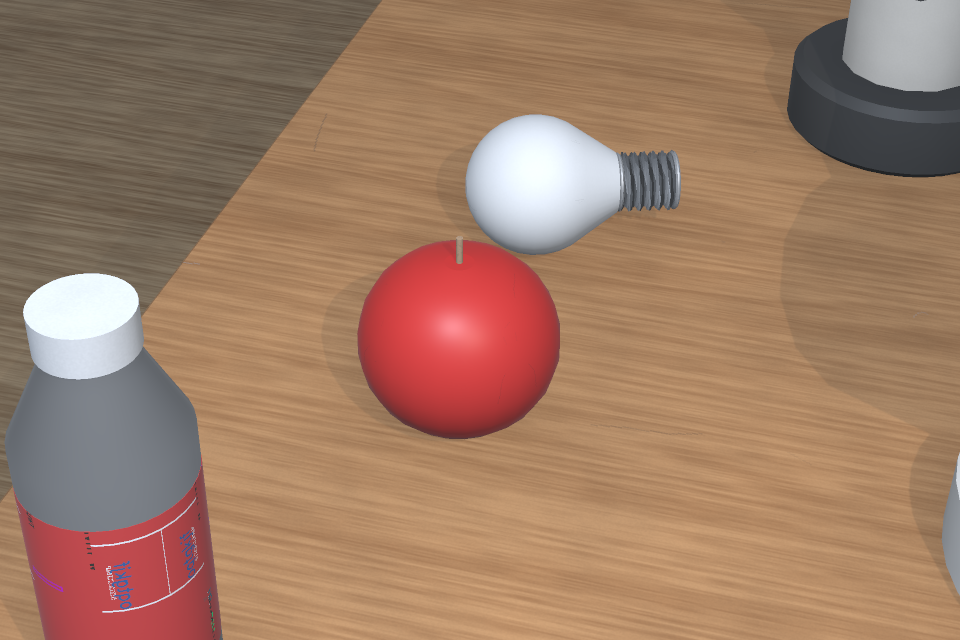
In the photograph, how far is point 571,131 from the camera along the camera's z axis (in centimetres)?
68.2

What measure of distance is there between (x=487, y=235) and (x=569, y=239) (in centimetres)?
3.6

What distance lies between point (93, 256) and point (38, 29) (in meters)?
0.664

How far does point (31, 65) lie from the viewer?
98.07 inches

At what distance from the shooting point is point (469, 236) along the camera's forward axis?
28.31 inches

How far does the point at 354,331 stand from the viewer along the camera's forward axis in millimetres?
662

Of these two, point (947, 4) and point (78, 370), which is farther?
point (947, 4)

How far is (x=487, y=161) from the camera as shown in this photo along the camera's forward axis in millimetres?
678

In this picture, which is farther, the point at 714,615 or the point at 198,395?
the point at 198,395

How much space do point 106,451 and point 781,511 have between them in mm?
252

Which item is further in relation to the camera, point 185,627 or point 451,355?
point 451,355

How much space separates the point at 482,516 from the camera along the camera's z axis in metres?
0.576

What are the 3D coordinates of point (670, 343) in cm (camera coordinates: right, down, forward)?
(7.6, 0.9, 65.8)

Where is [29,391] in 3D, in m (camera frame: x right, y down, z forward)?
(-0.122, 0.019, 0.444)

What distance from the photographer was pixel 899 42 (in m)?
0.746

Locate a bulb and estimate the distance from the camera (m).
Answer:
(559, 183), 0.669 m

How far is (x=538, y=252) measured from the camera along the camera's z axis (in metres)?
0.691

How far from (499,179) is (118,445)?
27.1 centimetres
